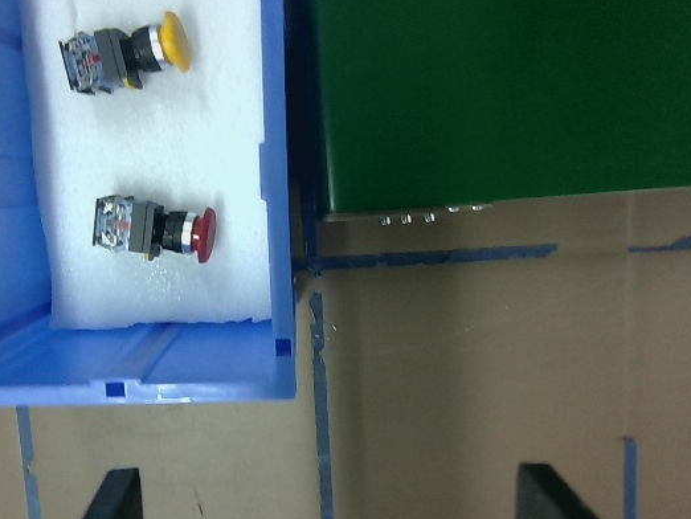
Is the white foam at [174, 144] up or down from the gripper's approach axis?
up
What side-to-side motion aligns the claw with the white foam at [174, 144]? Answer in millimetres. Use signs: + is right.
-83
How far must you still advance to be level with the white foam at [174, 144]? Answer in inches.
10.9
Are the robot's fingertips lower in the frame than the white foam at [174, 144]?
yes
